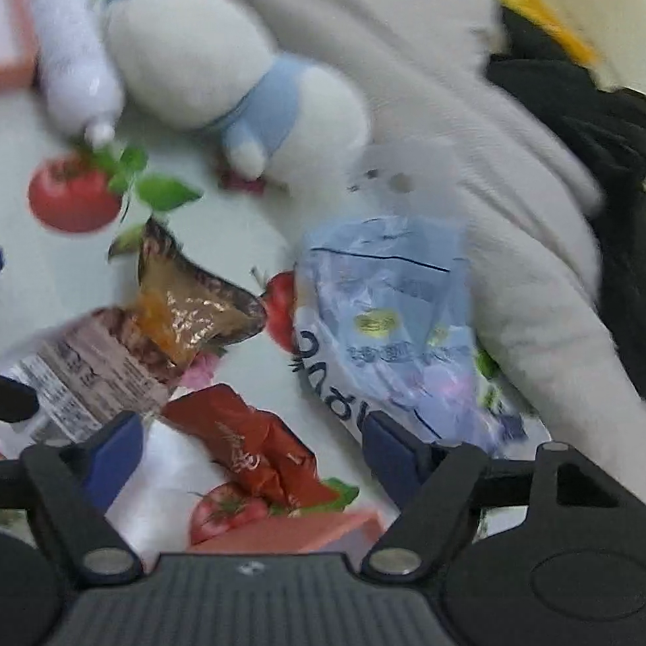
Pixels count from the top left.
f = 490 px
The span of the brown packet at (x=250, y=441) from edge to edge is 0.045 metres.
